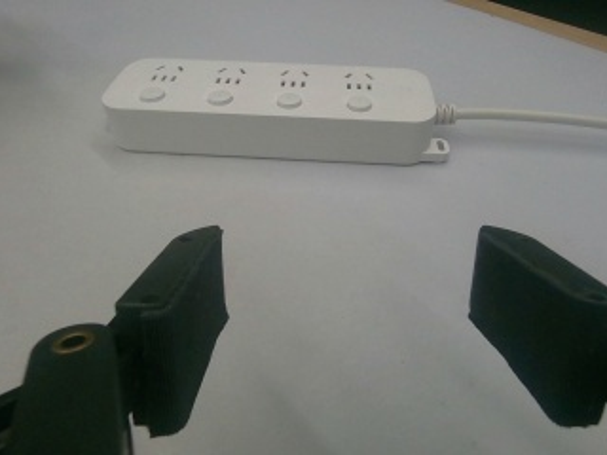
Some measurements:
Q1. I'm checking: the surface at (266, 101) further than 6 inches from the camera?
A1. yes

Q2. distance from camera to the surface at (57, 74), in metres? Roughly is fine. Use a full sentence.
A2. From the viewpoint of this photo, the surface at (57, 74) is 0.34 metres away.

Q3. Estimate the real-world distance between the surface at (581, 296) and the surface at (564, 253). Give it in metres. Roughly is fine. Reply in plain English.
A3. Straight-line distance, the surface at (581, 296) to the surface at (564, 253): 0.16 metres.

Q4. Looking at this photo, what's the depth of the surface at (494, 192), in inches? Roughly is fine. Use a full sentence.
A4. The surface at (494, 192) appears at a camera distance of 9 inches.

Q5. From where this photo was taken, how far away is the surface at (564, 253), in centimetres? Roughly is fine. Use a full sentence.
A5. Measured from the camera, the surface at (564, 253) is 21 centimetres away.

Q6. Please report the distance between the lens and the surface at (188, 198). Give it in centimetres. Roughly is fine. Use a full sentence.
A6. Seen from the camera, the surface at (188, 198) lies at a depth of 23 centimetres.

